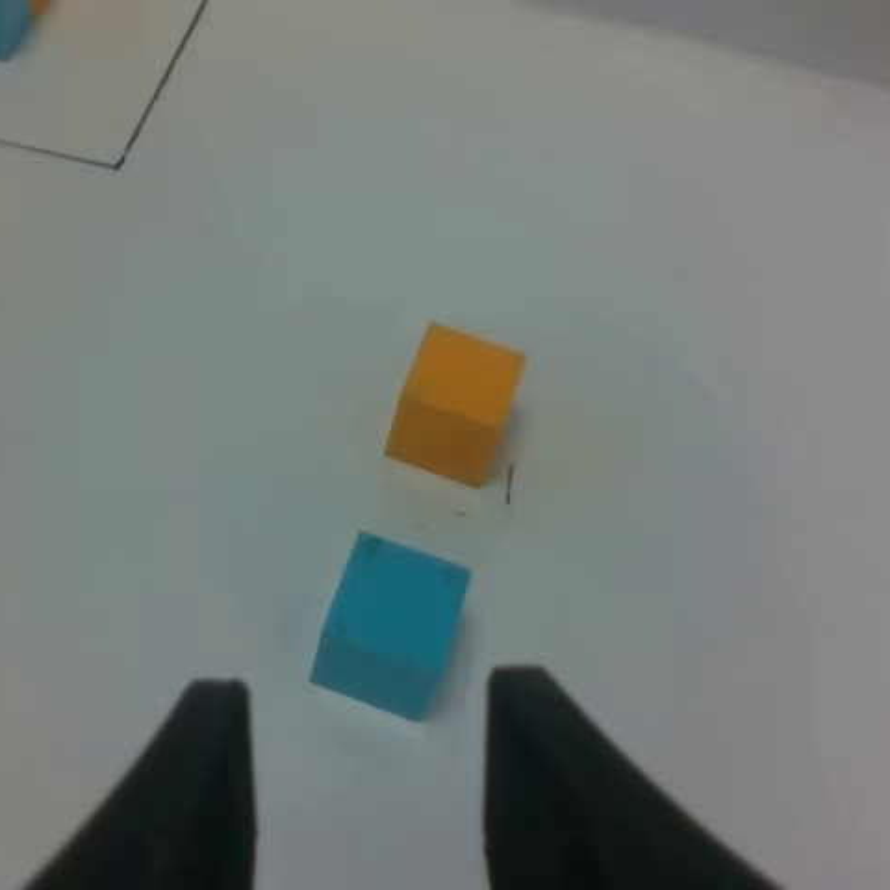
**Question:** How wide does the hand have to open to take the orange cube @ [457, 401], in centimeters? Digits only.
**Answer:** 4.0

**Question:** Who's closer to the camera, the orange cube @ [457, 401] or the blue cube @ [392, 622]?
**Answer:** blue cube

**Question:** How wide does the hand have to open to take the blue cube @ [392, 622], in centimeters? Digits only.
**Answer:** 4.2

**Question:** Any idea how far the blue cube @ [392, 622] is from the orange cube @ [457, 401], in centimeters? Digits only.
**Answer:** 9.7

